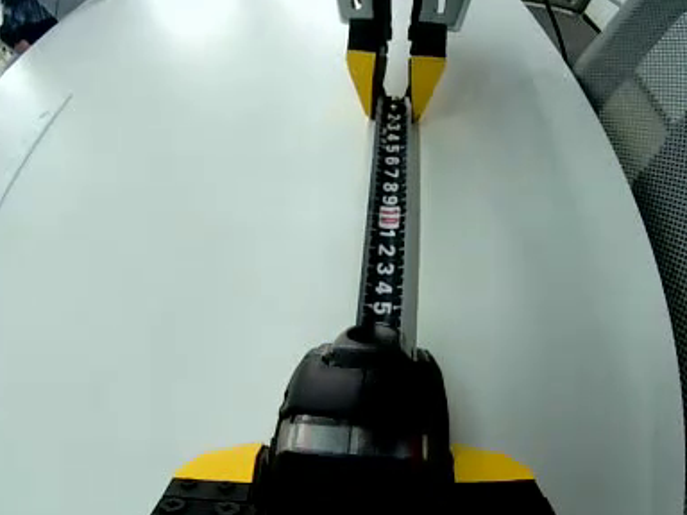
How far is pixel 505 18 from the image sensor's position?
33.8cm

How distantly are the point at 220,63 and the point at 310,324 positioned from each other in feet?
0.964

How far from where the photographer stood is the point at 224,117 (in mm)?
281

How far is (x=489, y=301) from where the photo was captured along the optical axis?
0.598 feet

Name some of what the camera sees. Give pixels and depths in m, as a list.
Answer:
- black tape measure case (360, 456): 0.073 m

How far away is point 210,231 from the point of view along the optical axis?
22.4 cm

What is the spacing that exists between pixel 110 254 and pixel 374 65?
21.8 centimetres

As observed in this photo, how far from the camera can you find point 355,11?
0.691ft

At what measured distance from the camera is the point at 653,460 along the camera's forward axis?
0.409 ft

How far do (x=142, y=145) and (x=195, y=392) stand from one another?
218 millimetres

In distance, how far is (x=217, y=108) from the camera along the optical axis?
0.290 meters

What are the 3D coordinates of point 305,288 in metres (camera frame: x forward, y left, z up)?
(0.198, 0.020, -0.016)

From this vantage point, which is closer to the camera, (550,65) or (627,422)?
(627,422)

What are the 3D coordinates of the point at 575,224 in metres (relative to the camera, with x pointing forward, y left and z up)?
(0.198, -0.139, 0.022)

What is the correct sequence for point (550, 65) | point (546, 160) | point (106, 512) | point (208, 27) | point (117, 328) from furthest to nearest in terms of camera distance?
point (208, 27) > point (550, 65) > point (546, 160) > point (117, 328) > point (106, 512)

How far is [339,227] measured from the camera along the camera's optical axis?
21.4cm

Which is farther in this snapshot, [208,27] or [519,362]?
[208,27]

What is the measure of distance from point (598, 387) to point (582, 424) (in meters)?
0.022
